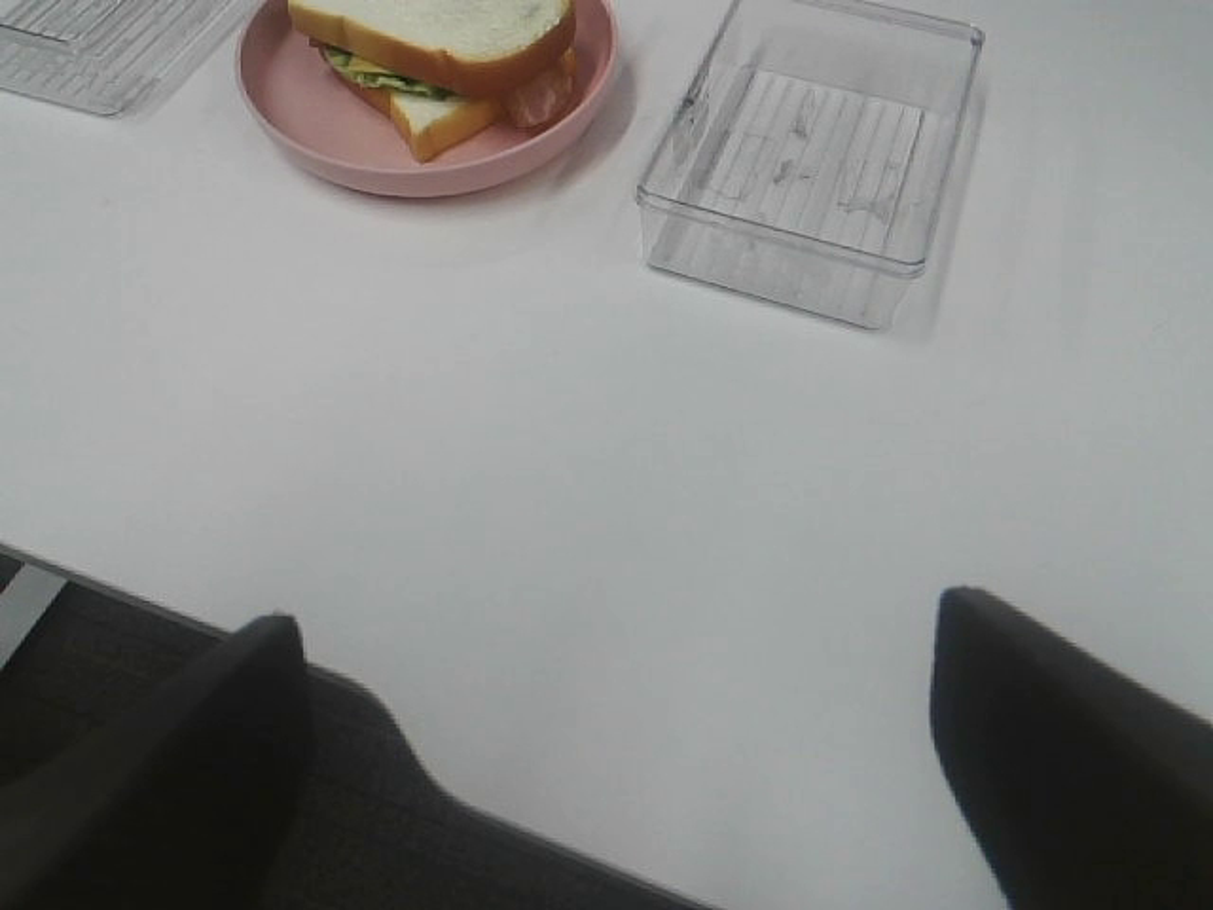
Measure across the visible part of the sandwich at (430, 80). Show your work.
Physical size ~ 12.1 cm
Opposite edges: (343, 80), (573, 80)
Size in pixels = 573 - 343 = 230 px
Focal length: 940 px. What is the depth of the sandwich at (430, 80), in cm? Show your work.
Depth = focal length * physical size / size in pixels = 940 * 12.1 / 230 = 49.5 cm
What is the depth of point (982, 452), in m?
0.41
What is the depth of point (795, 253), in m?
0.42
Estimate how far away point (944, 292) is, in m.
0.46
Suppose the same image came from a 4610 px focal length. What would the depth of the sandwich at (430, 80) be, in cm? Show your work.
Depth = focal length * physical size / size in pixels = 4610 * 12.1 / 230 = 242.5 cm
